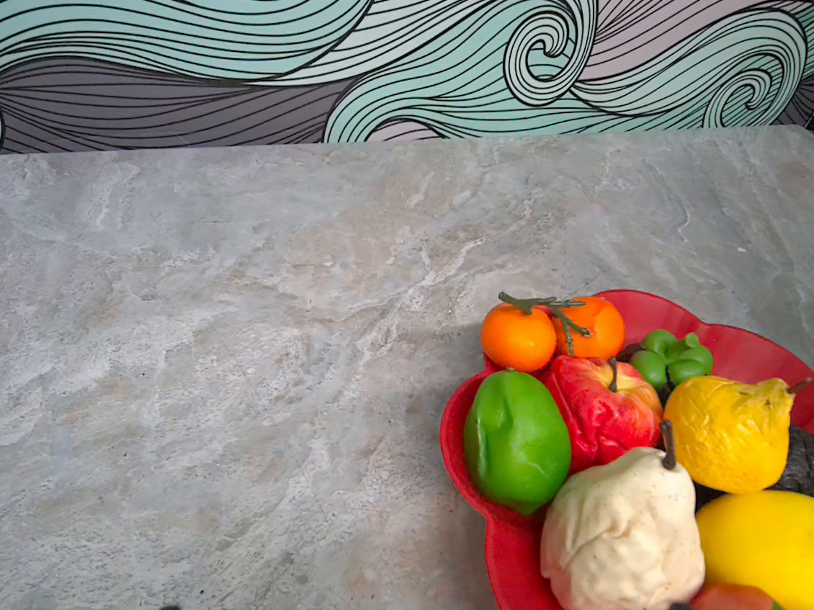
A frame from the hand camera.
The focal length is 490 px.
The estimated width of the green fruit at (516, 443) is 5 cm.
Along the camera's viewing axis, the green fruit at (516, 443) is 23 cm out.
